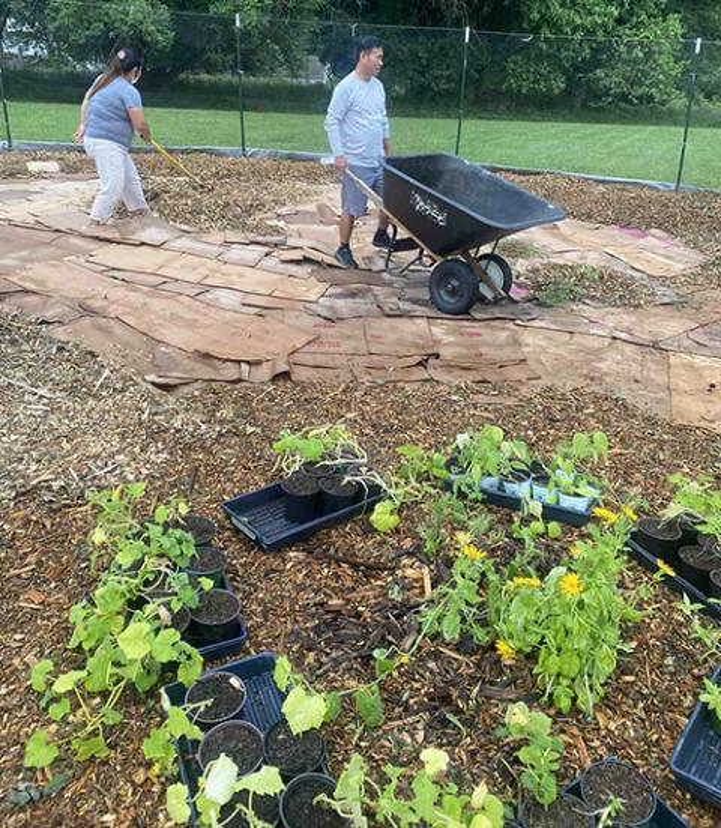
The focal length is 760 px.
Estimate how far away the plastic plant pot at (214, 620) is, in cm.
232.8
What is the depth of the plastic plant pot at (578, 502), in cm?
291.4
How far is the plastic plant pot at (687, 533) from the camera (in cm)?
275.2
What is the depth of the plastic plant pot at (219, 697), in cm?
206.6
